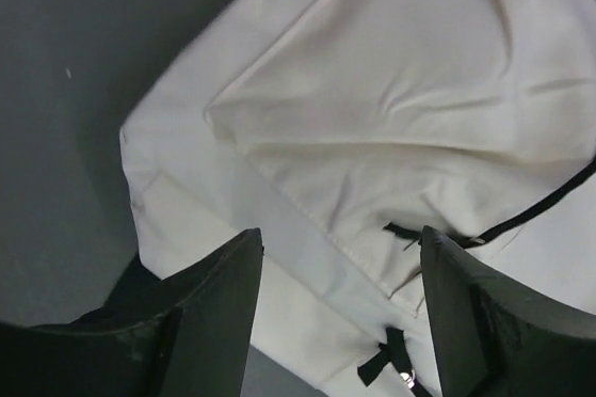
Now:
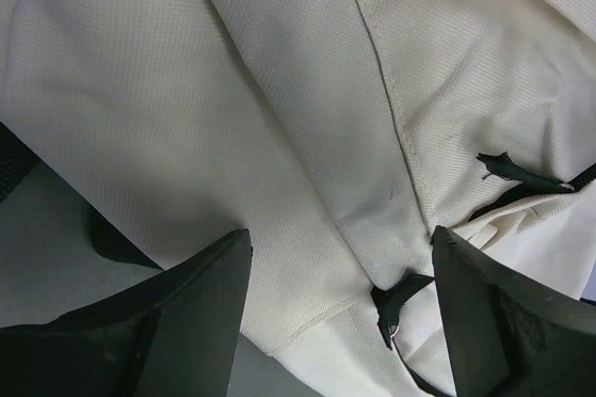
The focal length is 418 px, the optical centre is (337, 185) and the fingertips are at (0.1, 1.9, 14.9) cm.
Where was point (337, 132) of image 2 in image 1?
[290, 242]
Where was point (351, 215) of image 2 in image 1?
[328, 292]
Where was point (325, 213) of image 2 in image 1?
[313, 293]
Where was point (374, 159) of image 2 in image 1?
[321, 254]
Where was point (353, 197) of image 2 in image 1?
[323, 280]
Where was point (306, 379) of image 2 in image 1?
out of view
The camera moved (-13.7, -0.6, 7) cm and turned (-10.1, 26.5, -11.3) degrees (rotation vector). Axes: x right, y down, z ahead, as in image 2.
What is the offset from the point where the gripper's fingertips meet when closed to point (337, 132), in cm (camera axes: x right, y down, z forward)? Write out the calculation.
Same point in image 1: (290, 242)
Lens distortion: small
With the camera's turn undone = (290, 242) rotated by (10.1, -26.5, 11.3) degrees = (63, 137)
Parallax in x = 63 - 337 = -274 px
Pixels from centre = 63 - 337 = -274 px
Depth = (focal length * move right - pixels from centre * move ahead) / parallax = (418 * (-13.7) - (-274) * 7) / (-274) = (-5726.6 - (-1918)) / (-274) = -3808.6 / (-274) = 13.9 cm
Right of the camera = (x - centre x) * depth / focal length = (337 - 337) * 13.9 / 418 = 0.0 cm
Down from the camera = (y - centre y) * depth / focal length = (132 - 185) * 13.9 / 418 = -1.8 cm
From the fingertips = (right, down, depth) - fingertips = (0.0, -1.8, 13.9) - (0.1, 1.9, 14.9) = (-0.1, -3.7, -1.0) cm
Between the fingers? no
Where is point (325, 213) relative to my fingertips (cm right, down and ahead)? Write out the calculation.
Same point in image 1: (313, 293)
Lens distortion: small
With the camera's turn undone = (313, 293) rotated by (10.1, -26.5, 11.3) degrees = (85, 198)
Parallax in x = 85 - 325 = -240 px
Pixels from centre = 85 - 337 = -252 px
Depth = (focal length * move right - pixels from centre * move ahead) / parallax = (418 * (-13.7) - (-252) * 7) / (-240) = (-5726.6 - (-1764)) / (-240) = -3962.6 / (-240) = 16.5 cm
Right of the camera = (x - centre x) * depth / focal length = (325 - 337) * 16.5 / 418 = -0.5 cm
Down from the camera = (y - centre y) * depth / focal length = (213 - 185) * 16.5 / 418 = 1.1 cm
From the fingertips = (right, down, depth) - fingertips = (-0.5, 1.1, 16.5) - (0.1, 1.9, 14.9) = (-0.6, -0.8, 1.6) cm
Between the fingers? no
